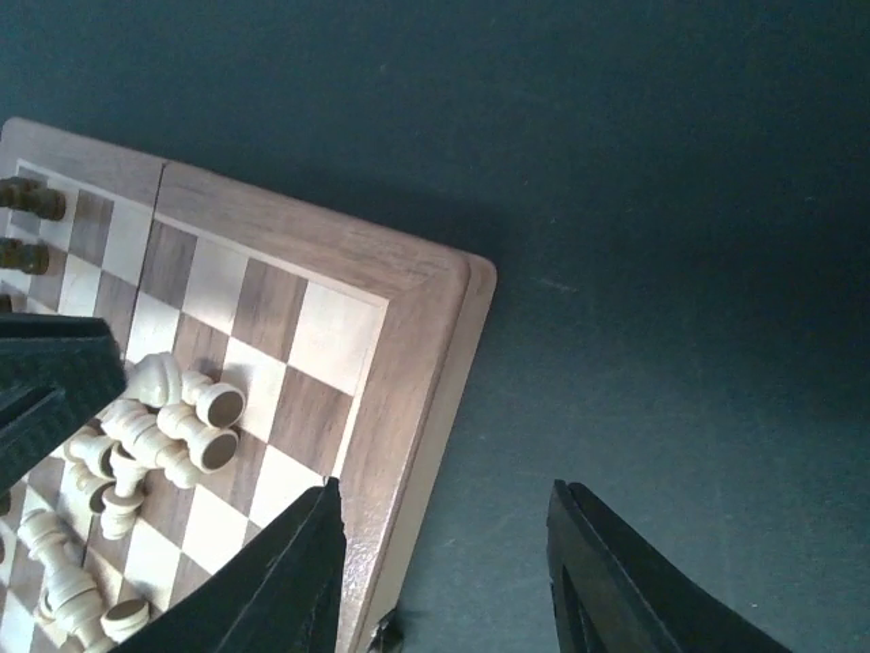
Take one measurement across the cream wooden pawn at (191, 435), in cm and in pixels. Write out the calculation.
Actual size: about 3.2 cm
Opposite edges: (158, 416), (231, 458)
Apparent size = sqrt((231 - 158)^2 + (458 - 416)^2) = 84 px
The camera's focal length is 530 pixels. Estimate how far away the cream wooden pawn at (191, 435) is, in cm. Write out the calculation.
Distance = focal length * actual size / apparent size = 530 * 3.2 / 84 = 20.2 cm
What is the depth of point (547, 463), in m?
0.167
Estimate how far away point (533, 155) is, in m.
0.168
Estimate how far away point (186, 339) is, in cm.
20.9
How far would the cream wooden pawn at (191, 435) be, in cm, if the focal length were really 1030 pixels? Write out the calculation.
Distance = focal length * actual size / apparent size = 1030 * 3.2 / 84 = 39.2 cm
